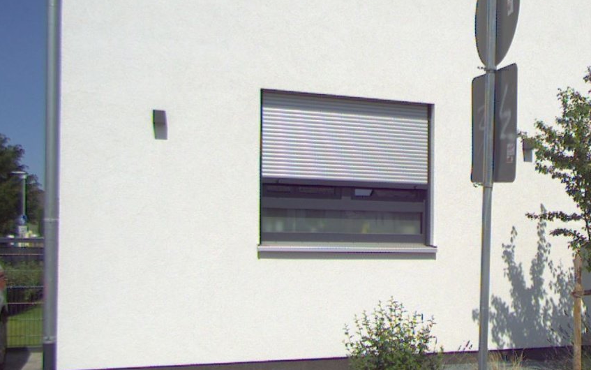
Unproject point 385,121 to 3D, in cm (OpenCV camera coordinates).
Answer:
(89, -60, 674)

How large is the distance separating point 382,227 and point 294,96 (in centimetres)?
150

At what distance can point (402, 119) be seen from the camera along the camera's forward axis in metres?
6.78

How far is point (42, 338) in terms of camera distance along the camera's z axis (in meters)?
6.20

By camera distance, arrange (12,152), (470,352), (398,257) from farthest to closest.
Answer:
1. (12,152)
2. (398,257)
3. (470,352)

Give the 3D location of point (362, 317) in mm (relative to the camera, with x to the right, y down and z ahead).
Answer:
(635, 1209, 6466)

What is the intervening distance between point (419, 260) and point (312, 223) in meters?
1.10

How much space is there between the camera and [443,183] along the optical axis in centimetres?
672

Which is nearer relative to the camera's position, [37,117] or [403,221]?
[37,117]

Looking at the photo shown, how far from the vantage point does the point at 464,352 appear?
665 centimetres

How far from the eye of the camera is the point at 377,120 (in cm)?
674

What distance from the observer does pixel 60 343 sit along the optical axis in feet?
19.6

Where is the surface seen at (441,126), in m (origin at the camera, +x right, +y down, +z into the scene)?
(1.45, -0.57, 6.73)

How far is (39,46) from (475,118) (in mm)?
4096

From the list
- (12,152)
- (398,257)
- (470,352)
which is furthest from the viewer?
(12,152)

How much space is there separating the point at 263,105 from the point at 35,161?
192cm

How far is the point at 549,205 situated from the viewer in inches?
272

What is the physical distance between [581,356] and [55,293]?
478 centimetres

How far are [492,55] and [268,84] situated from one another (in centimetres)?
318

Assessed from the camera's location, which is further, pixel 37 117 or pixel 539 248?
pixel 539 248

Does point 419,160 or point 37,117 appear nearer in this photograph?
point 37,117

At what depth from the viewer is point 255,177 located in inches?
258

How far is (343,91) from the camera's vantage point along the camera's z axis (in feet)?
21.6
